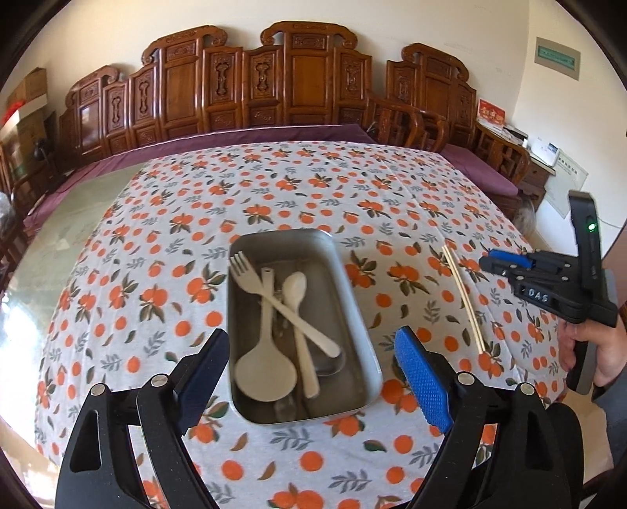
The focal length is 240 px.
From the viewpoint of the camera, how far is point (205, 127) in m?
1.053

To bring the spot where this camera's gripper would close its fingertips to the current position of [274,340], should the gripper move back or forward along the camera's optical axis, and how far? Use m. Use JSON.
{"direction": "forward", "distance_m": 0.107}

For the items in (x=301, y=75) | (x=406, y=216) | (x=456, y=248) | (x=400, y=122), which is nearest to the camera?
(x=456, y=248)

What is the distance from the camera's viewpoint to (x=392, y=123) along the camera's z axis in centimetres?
88.5

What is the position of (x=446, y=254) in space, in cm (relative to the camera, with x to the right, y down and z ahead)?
(22.0, -2.0, 35.5)

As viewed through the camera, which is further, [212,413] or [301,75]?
[301,75]

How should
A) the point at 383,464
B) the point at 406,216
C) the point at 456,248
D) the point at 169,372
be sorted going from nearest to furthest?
the point at 383,464
the point at 169,372
the point at 456,248
the point at 406,216

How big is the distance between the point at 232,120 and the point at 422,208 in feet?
3.663

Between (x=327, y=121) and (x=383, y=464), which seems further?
(x=327, y=121)

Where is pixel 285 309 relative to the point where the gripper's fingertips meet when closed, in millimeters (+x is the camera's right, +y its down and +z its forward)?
(-28, 8, 109)

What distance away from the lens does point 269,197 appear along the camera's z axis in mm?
427

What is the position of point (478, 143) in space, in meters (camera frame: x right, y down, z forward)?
(1.111, -0.829, 1.183)

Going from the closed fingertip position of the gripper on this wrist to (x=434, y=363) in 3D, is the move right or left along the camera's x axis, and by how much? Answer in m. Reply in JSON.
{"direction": "right", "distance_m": 0.049}

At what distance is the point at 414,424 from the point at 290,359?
0.481 ft

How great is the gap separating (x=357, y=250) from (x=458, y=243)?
0.205 meters

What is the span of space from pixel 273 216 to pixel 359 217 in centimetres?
14.6

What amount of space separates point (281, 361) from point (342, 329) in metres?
0.081

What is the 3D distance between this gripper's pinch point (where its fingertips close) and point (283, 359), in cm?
10.4

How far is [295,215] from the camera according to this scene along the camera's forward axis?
39.5 centimetres

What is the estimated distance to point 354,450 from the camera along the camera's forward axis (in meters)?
0.173

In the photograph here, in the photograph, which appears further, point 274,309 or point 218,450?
point 274,309

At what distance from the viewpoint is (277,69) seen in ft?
3.081

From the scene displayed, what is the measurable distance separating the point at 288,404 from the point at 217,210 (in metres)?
0.334

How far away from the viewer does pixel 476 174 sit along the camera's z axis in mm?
875

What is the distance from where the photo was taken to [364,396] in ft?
0.690

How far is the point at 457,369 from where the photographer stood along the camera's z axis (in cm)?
22.8

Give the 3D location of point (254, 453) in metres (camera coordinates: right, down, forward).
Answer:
(-0.054, 0.170, 0.166)
